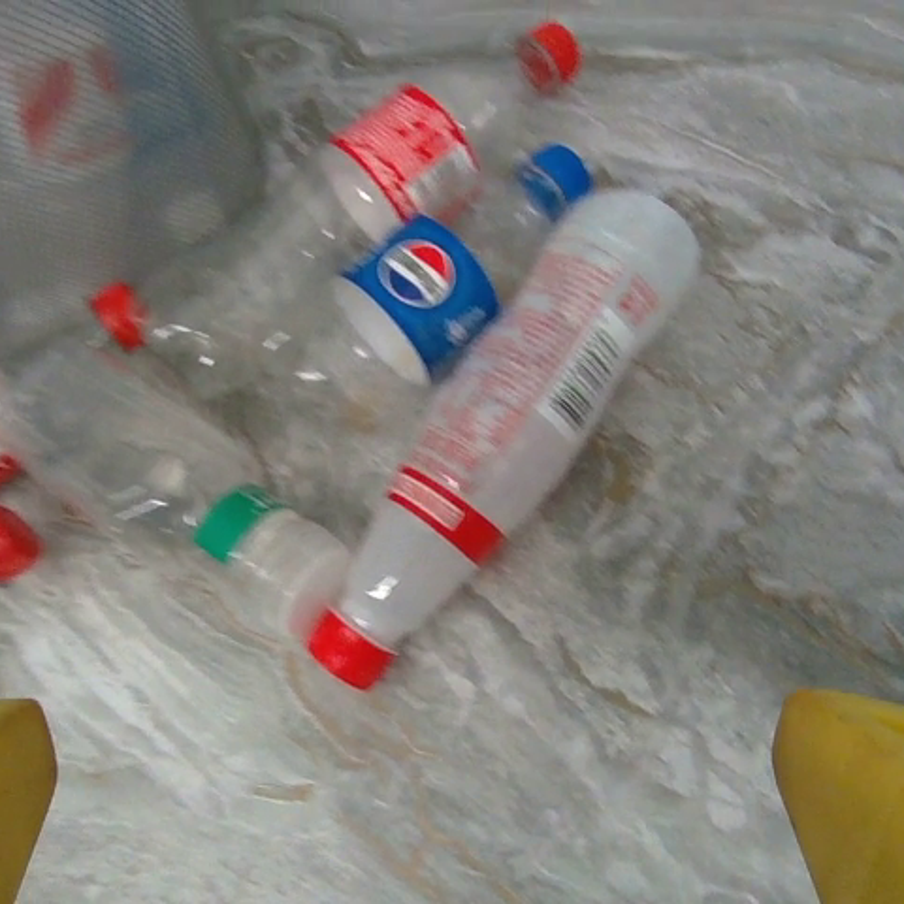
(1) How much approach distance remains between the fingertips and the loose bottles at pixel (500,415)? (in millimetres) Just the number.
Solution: 163
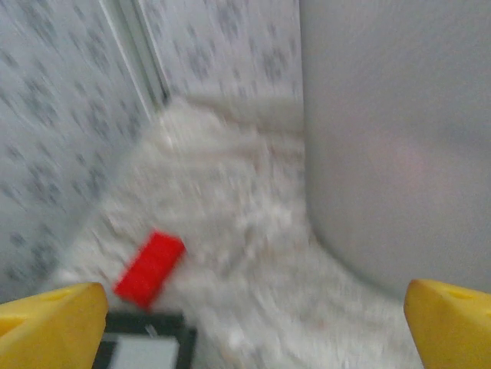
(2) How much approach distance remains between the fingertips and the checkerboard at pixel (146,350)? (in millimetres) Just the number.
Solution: 59
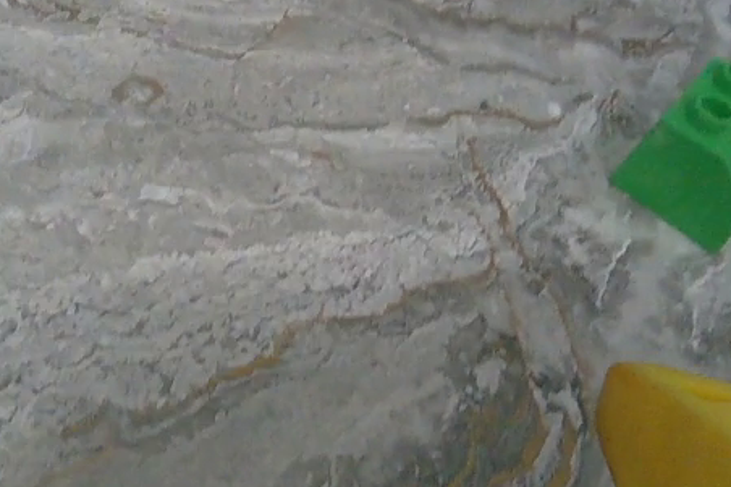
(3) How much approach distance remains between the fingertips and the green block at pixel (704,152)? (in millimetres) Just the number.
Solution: 69
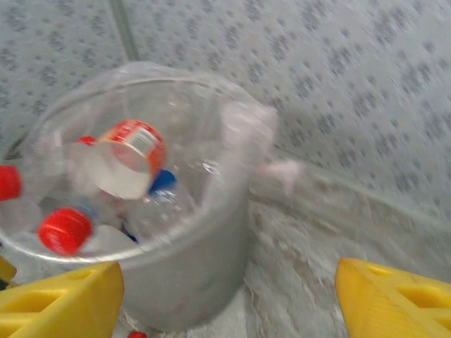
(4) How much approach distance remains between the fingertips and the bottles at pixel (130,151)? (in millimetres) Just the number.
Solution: 152
